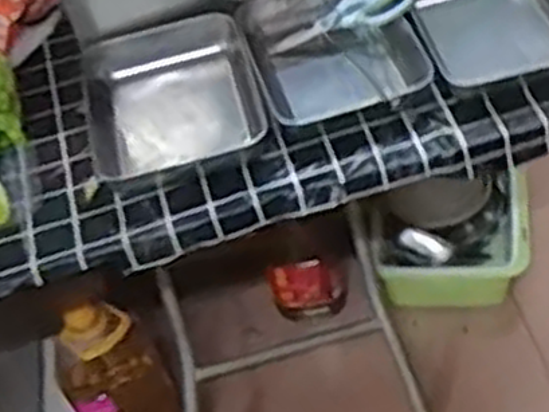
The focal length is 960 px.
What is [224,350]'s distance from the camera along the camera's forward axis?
1.846 meters

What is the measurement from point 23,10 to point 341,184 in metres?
0.494

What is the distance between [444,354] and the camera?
1.715 meters

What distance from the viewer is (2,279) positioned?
1083mm

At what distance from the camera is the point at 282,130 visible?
1.112 meters

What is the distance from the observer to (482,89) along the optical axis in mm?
1103

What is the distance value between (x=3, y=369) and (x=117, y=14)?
875 mm

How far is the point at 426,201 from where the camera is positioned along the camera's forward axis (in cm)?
169.3

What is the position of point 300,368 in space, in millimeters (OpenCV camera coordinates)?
(47, 280, 1689)

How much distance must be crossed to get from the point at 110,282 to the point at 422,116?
2.907ft

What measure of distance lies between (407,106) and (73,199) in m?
0.402

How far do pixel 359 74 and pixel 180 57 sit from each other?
0.774 feet

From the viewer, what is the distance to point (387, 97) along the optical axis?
3.687ft

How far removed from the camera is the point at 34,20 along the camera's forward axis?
4.351 feet

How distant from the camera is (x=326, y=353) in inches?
66.34

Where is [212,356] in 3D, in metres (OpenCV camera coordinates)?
(-0.111, 0.280, 1.846)

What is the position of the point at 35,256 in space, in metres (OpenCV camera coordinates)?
(-0.258, 0.054, 1.100)
